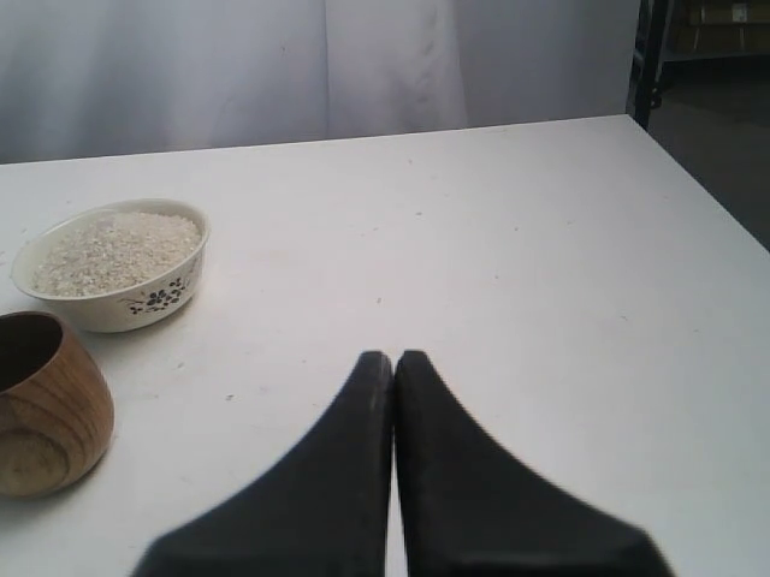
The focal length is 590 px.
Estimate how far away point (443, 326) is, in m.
0.40
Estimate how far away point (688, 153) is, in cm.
209.1
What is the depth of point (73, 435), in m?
0.29
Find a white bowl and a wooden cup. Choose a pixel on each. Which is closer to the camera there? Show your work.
White bowl: at (114, 295), depth ≈ 36.8 cm
Wooden cup: at (48, 410), depth ≈ 28.1 cm
Comparison: 28.1 < 36.8
Closer: wooden cup
